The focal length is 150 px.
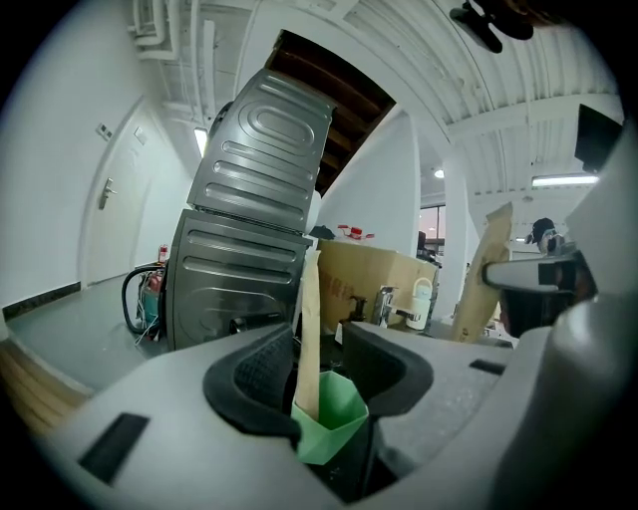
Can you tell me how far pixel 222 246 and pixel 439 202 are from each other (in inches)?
231.21

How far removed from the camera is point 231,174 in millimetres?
472

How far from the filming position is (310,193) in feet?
2.08

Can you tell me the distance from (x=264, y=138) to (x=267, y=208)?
303 millimetres

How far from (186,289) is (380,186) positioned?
1631 mm

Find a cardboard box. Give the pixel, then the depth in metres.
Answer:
(364, 290), 0.599 metres

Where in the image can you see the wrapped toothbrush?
[311, 328]

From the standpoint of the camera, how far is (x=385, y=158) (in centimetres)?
134.4

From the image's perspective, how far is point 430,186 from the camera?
361.4 centimetres

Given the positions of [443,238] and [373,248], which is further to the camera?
[443,238]

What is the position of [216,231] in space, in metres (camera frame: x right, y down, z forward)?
(-0.359, -0.077, 0.467)

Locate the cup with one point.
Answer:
(330, 419)

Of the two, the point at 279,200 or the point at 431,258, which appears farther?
the point at 431,258

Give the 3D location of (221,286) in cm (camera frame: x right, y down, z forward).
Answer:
(-35.3, 12.0, 48.6)

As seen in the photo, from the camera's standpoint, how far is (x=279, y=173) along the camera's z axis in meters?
0.56

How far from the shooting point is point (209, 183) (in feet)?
1.44

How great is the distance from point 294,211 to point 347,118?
1433 mm

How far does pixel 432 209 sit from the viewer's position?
191.67 inches

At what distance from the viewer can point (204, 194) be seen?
43.4 cm

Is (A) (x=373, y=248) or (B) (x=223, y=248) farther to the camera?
(A) (x=373, y=248)
